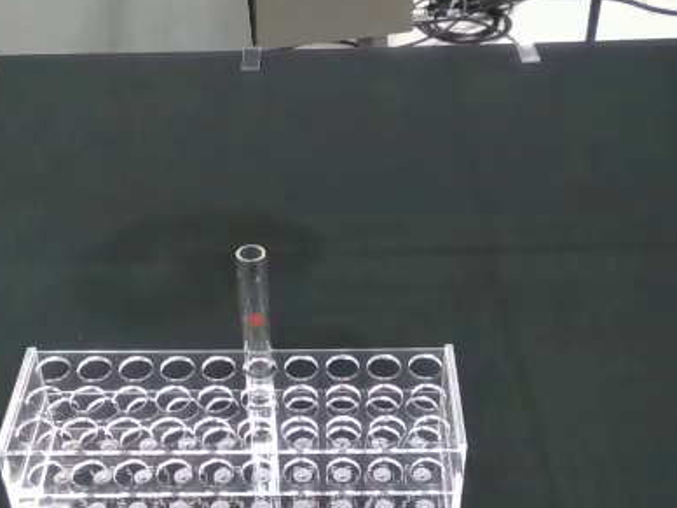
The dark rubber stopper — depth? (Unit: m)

Can't see any dark rubber stopper.

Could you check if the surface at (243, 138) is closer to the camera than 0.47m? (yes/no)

No.

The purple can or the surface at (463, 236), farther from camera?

No purple can in this image.

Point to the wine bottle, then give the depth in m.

Can't see any wine bottle.

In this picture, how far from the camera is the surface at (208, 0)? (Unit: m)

1.72

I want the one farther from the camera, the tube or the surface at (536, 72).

surface at (536, 72)

